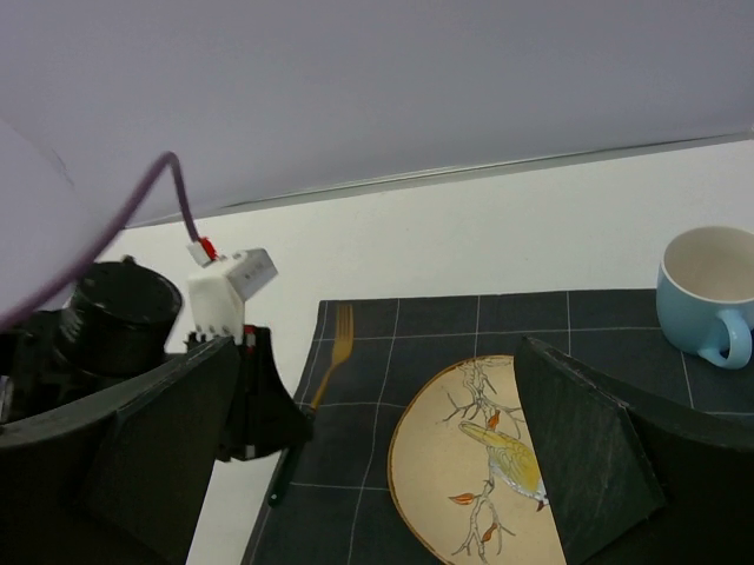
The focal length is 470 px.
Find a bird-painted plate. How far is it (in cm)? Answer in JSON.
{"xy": [467, 489], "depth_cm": 41.0}
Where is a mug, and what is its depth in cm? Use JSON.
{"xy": [705, 283], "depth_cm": 41.1}
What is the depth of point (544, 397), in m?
0.120
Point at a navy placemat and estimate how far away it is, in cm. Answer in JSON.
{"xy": [336, 518], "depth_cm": 43.6}
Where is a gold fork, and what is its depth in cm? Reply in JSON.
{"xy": [344, 317], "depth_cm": 59.4}
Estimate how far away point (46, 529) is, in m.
0.067
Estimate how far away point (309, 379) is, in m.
0.551
